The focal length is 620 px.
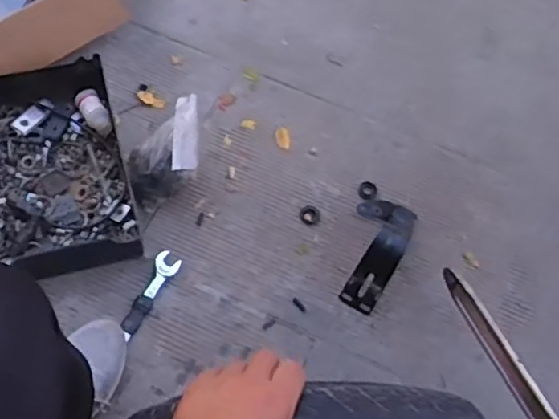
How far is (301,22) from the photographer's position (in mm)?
1156

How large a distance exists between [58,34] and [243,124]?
33.6cm

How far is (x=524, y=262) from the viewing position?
3.264ft

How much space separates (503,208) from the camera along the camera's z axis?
100.7cm

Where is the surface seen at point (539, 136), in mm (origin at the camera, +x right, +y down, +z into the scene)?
(429, -121, 1082)

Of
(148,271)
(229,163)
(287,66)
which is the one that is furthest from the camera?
(287,66)

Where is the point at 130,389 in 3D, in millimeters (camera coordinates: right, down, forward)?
(-197, 238, 813)

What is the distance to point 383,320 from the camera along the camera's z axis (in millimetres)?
897

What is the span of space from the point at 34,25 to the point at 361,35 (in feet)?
1.89

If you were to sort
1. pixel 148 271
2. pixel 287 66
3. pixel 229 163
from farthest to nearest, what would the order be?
pixel 287 66 → pixel 229 163 → pixel 148 271

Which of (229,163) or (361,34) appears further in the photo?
(361,34)

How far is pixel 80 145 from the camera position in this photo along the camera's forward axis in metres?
0.95

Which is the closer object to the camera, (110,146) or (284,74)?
(110,146)

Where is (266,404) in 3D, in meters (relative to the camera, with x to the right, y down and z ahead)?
(-0.010, 0.142, 0.459)

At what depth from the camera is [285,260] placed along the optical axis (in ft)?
3.03

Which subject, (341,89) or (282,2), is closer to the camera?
(341,89)

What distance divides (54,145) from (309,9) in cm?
54.7

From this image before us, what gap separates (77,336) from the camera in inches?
30.89

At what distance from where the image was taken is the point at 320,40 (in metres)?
1.14

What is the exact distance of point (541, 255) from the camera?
1001 mm

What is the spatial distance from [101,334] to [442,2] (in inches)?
34.25

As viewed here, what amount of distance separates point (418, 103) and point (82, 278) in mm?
642

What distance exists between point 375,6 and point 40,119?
2.160 feet
